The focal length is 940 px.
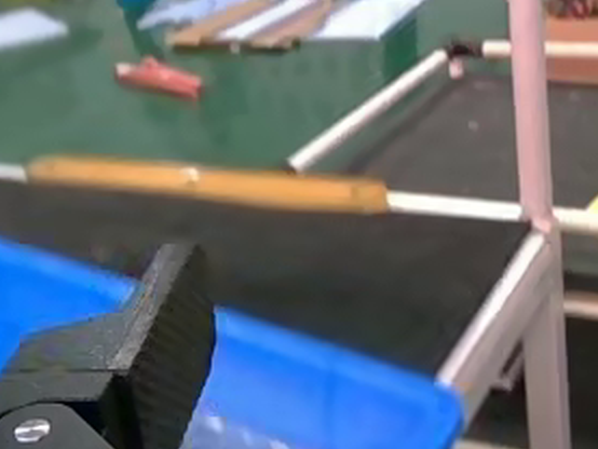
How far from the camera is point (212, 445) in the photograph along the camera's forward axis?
19.41 inches

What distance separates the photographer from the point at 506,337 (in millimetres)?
643

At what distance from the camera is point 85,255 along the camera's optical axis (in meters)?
0.750

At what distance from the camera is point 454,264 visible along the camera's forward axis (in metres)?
0.680

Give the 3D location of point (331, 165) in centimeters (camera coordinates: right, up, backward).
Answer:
(5.7, 9.6, -152.5)

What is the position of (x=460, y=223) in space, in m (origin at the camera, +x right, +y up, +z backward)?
(0.129, 0.001, -0.735)

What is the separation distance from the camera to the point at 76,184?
0.893 metres

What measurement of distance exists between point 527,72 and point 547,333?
21.5 cm

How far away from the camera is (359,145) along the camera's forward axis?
5.206 ft

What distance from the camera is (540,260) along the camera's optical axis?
0.694 meters

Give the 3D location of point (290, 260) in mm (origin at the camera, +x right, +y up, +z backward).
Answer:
(-4, -26, -708)

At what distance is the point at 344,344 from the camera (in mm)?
605

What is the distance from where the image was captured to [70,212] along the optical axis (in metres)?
0.834
